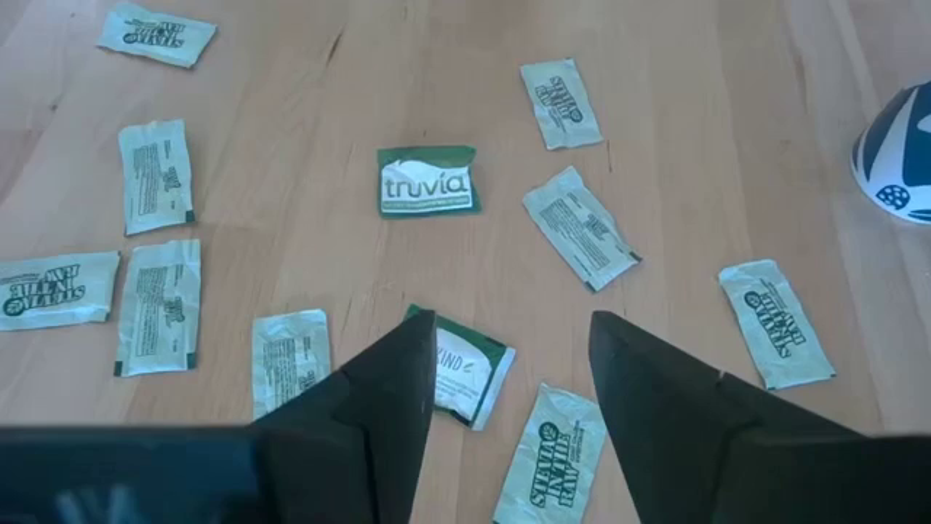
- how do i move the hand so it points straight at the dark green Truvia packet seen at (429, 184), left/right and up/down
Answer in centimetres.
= left 3 and up 1
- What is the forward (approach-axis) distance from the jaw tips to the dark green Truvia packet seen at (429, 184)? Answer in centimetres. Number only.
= 15
